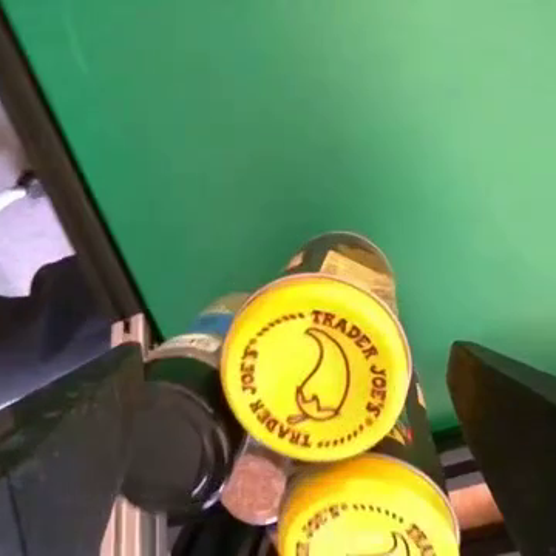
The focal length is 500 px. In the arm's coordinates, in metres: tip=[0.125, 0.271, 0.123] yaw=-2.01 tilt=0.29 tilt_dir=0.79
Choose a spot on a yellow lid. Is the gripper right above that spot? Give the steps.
Yellow lid: at (315, 352)
Spot straight below the gripper: (319, 330)
Offset right in the image: about -0.001 m
Offset up in the image: about -0.006 m
Image right, in the arm's axes = (cos(yaw), sin(yaw)) = (cos(-2.01), sin(-2.01)) = (-0.425, -0.905)
Image up, in the arm's axes = (-sin(yaw), cos(yaw)) = (0.905, -0.425)
Move = offset right * image right + offset up * image up = -0.001 * (-0.425, -0.905) + (-0.006) * (0.905, -0.425) = (-0.005, 0.003) m
Target = tip + move = (0.125, 0.271) + (-0.005, 0.003) = (0.120, 0.274) m
Length of the move = sqrt((-0.005)^2 + 0.003^2) = 0.006 m
Lined up (within 0.02 m)? 0.006 < 0.02, so yes
